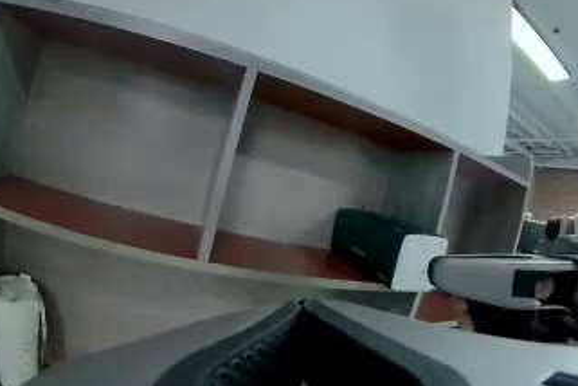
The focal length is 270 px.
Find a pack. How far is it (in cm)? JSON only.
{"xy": [391, 248], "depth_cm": 32.1}
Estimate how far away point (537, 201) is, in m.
3.335
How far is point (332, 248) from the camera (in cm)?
45.0
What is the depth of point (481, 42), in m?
0.563
